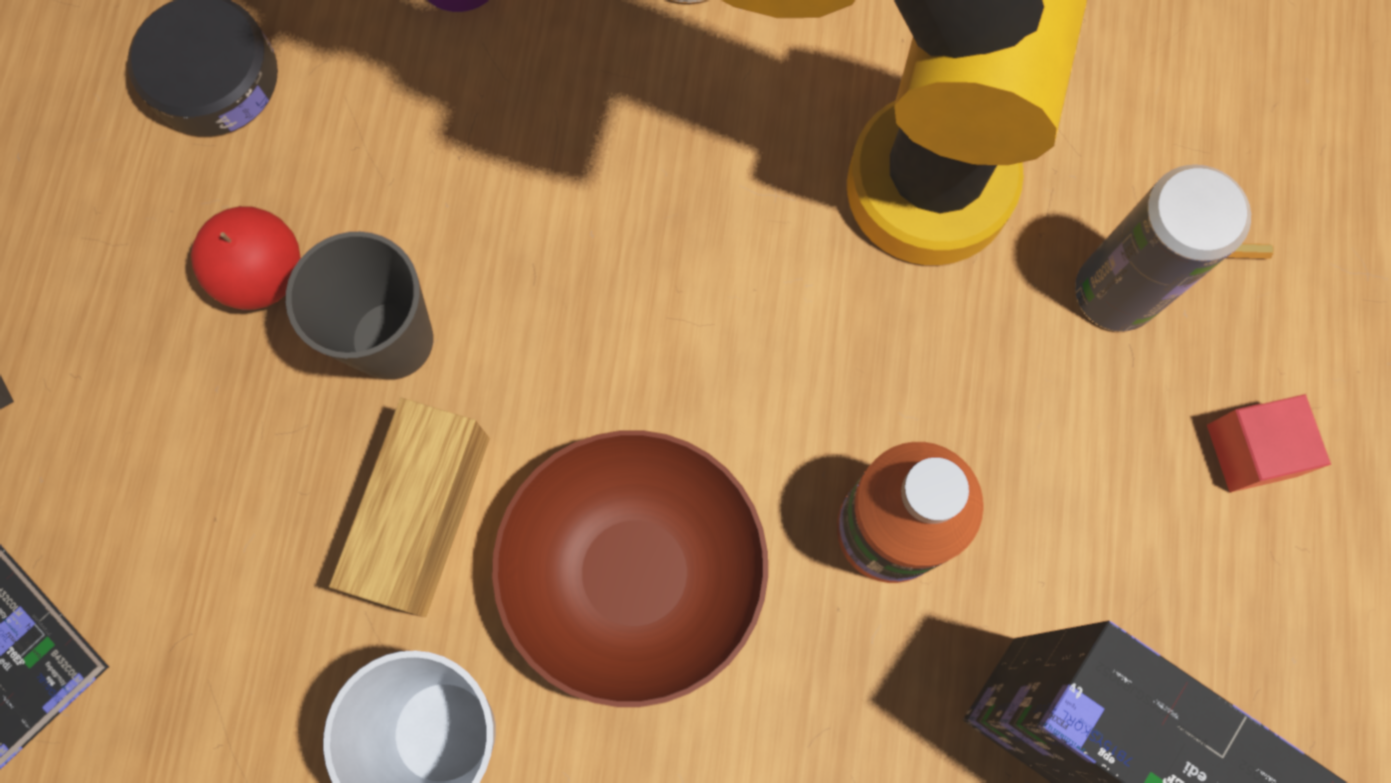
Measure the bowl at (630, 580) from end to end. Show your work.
Actual span ~ 15.2 cm
Edge pixels: (630, 430), (630, 706)
Apparent span = 706 - 430 = 276 px
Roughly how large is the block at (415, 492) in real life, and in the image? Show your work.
Actual span ~ 11.1 cm
Edge pixels: (377, 602), (445, 411)
Apparent span = sqrt((445 - 377)**2 + (602 - 411)**2) = 203 px
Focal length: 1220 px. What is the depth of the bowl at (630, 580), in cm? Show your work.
Distance = focal length * actual span / apparent span = 1220 * 15.2 / 276 = 67.2 cm
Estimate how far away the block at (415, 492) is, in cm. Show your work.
Distance = focal length * actual span / apparent span = 1220 * 11.1 / 203 = 66.7 cm
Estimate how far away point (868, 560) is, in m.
0.67
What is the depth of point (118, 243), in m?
0.76
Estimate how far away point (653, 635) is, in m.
0.70
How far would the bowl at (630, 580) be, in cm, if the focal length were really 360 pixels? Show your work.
Distance = focal length * actual span / apparent span = 360 * 15.2 / 276 = 19.8 cm
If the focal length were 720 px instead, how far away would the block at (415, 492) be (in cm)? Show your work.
Distance = focal length * actual span / apparent span = 720 * 11.1 / 203 = 39.4 cm
